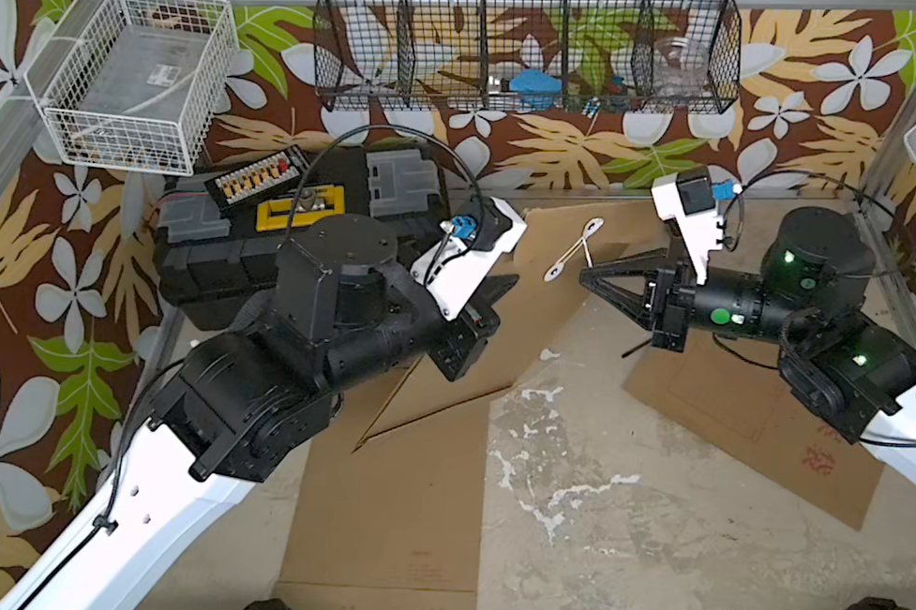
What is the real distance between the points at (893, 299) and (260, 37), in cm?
108.0
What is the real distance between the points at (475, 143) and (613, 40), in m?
0.31
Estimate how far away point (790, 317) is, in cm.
56.3
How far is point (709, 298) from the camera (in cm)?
57.8
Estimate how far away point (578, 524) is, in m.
0.87
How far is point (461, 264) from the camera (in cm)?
53.9
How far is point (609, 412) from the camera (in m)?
0.97
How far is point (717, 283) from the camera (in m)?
0.58
